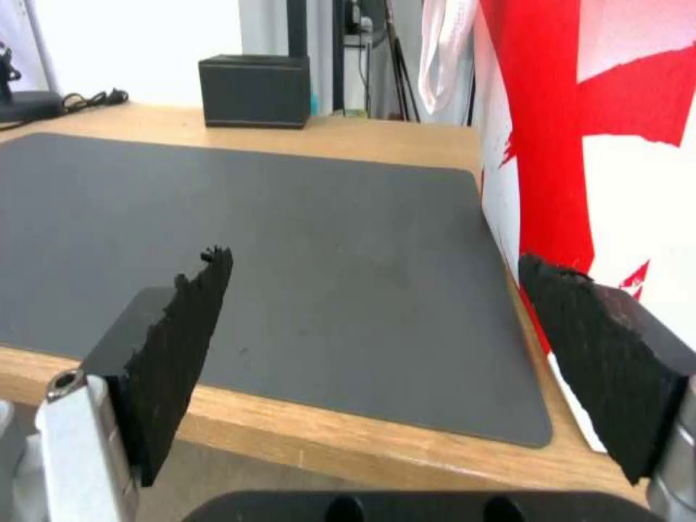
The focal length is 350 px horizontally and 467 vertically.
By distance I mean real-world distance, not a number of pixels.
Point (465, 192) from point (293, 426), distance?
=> 36.7 centimeters
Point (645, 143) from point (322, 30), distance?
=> 143.0 centimeters
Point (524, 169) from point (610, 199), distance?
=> 5.8 centimeters
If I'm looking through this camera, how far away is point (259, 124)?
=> 71.5 centimeters
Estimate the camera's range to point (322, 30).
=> 140.7 centimeters
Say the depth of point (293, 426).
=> 22.6 centimeters
